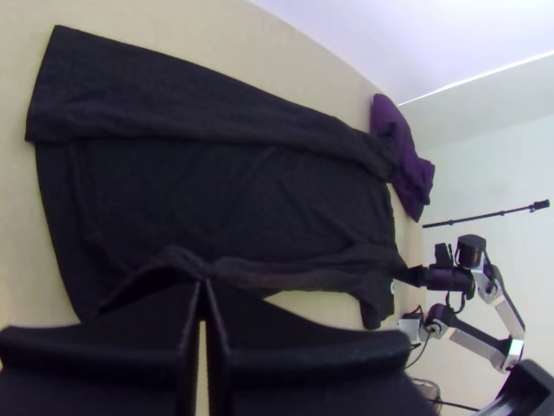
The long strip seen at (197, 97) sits 32 centimeters from the camera.
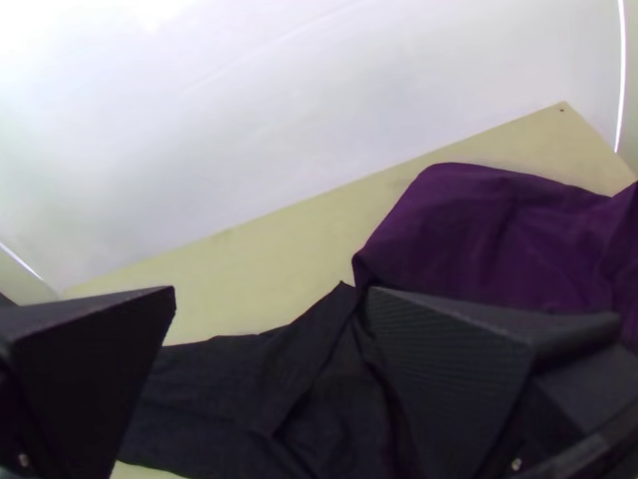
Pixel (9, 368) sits 3 centimeters from the camera.
